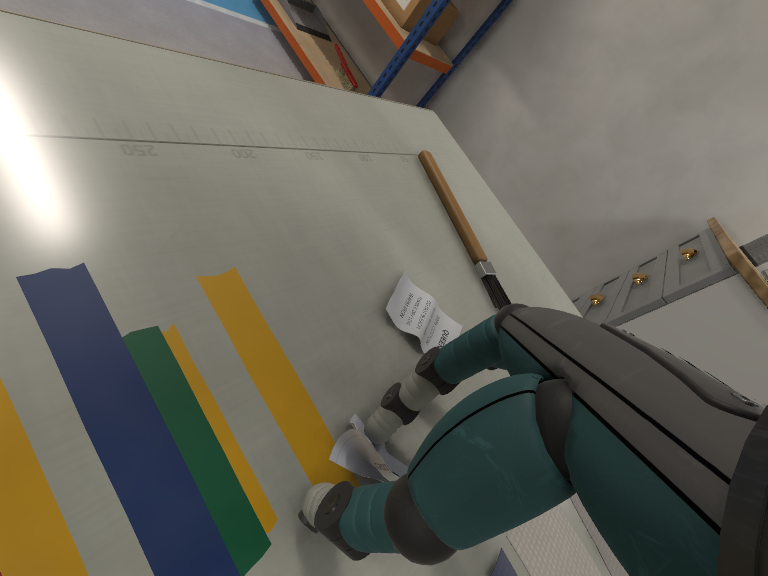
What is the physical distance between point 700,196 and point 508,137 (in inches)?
30.26

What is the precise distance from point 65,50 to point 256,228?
108 mm

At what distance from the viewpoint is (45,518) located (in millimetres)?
90

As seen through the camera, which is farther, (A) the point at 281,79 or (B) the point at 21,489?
(A) the point at 281,79

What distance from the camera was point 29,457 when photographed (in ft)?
0.307

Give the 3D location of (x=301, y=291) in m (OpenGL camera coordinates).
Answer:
(-0.038, -0.002, -0.174)

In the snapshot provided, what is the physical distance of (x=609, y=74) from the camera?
144.6 centimetres

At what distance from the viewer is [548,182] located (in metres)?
1.667

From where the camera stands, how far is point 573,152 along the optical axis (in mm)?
1581

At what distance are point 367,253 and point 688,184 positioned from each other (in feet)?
5.471

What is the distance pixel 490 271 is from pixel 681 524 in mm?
248

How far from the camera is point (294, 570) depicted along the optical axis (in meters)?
0.116

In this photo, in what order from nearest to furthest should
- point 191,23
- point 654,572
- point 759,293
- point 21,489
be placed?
point 654,572, point 21,489, point 759,293, point 191,23

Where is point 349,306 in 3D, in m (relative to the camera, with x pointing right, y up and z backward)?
(-0.017, -0.009, -0.188)

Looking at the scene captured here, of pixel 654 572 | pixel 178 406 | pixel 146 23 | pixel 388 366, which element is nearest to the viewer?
pixel 654 572

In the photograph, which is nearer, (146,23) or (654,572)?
(654,572)

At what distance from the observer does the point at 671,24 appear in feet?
4.298

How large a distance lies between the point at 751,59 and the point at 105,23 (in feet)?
6.921

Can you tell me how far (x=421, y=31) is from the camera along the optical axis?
56.07 inches

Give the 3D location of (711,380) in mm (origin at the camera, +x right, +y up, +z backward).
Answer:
(53, -15, -61)

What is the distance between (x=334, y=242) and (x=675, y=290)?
0.985 m

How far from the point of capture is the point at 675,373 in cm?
6.2

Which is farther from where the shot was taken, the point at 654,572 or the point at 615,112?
the point at 615,112
